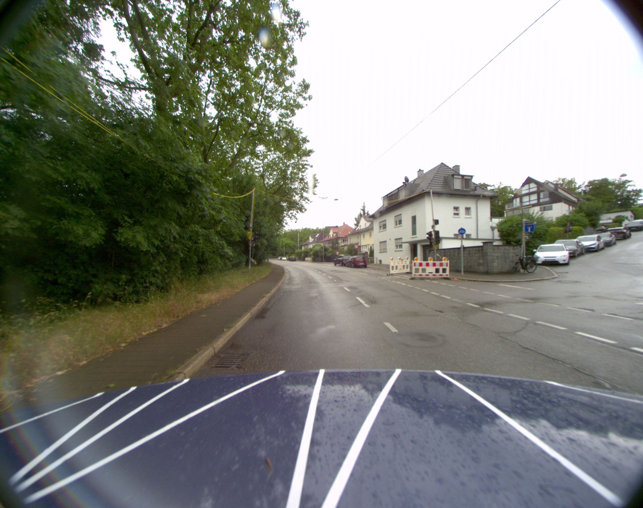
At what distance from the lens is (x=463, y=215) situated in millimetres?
23726

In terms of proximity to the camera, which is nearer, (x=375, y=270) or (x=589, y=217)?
(x=375, y=270)

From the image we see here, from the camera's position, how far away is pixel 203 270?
10021mm

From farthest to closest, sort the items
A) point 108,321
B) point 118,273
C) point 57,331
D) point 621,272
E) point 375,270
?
point 375,270 > point 621,272 > point 118,273 > point 108,321 > point 57,331

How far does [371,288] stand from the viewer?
1127 centimetres

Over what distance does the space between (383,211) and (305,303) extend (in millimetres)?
25736

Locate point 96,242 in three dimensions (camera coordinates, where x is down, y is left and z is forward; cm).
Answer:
(-23, 392, 390)

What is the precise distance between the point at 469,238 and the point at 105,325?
27.9m

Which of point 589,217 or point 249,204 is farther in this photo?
point 589,217

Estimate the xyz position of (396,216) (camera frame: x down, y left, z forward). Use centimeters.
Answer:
(-511, -932, 2862)

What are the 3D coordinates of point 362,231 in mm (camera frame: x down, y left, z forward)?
(-5955, -9561, 53905)

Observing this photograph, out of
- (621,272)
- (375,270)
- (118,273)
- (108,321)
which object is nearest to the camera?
(108,321)

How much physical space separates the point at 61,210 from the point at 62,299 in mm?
2179

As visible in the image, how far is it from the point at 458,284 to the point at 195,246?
1339cm

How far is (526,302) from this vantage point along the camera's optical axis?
24.4 ft

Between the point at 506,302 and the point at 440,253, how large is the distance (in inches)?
418

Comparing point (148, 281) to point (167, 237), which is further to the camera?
point (148, 281)

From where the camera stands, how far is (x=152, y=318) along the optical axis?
4.81m

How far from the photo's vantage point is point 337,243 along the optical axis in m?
60.0

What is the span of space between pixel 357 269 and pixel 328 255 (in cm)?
2739

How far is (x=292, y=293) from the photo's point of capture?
1052 centimetres

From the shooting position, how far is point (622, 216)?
5062cm

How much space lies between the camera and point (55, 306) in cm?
457
